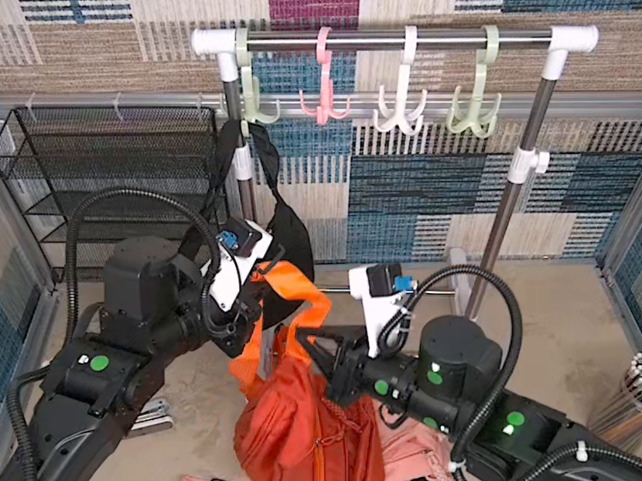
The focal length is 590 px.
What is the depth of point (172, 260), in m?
0.530
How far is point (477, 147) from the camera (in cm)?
106.2
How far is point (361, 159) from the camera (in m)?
1.078
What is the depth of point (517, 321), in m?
0.549
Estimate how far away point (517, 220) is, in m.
1.194
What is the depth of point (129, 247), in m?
0.532
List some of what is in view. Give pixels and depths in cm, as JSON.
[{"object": "pink hook", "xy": [325, 114], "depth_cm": 76.0}]
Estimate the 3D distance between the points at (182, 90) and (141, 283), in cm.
56.7
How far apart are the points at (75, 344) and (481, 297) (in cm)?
72.0
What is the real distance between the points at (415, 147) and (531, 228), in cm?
32.7
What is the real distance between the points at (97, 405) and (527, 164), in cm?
63.7
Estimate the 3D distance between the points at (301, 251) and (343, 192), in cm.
25.7
